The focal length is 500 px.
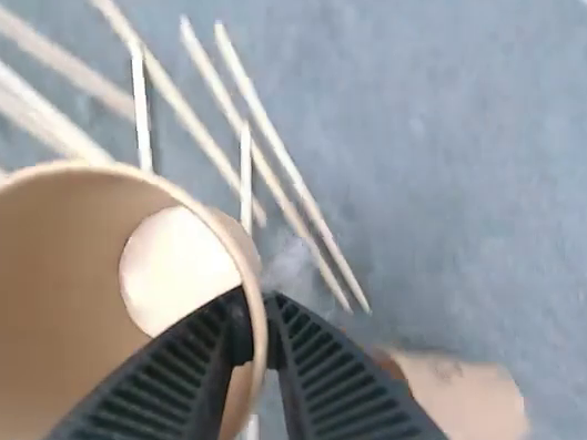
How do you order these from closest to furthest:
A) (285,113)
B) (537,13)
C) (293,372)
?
(293,372)
(285,113)
(537,13)

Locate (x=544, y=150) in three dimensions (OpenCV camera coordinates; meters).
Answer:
(0.190, -0.053, 0.379)

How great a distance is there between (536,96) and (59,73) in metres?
0.334

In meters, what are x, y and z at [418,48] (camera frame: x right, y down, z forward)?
(0.090, -0.123, 0.359)

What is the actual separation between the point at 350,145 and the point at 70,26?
0.599 feet

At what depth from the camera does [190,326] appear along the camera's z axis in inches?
4.50

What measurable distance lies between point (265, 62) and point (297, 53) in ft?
0.077

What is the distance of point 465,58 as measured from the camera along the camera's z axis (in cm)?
37.0

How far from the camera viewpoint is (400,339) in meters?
0.322

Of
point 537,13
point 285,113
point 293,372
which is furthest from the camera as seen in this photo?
point 537,13

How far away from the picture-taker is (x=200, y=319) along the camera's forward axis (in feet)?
0.386

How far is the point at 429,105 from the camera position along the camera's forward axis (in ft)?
1.161

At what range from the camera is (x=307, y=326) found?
118mm

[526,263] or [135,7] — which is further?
[526,263]

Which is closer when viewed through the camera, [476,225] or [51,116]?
[51,116]

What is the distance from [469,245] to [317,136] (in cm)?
13.0

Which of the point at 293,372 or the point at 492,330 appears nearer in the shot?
the point at 293,372

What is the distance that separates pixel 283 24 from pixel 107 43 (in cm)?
11.2

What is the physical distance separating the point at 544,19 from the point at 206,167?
29.7 cm

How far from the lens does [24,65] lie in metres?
0.279

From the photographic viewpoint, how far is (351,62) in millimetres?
342

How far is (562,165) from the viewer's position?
383 millimetres

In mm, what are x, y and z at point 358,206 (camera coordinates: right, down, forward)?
(43, -9, 327)
